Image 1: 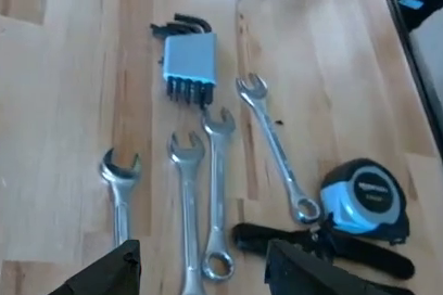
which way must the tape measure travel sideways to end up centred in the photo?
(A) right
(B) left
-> (B)
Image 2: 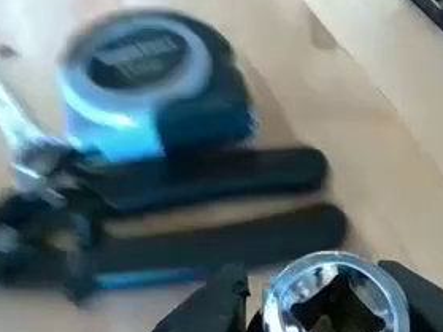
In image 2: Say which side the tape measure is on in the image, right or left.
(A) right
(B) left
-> (B)
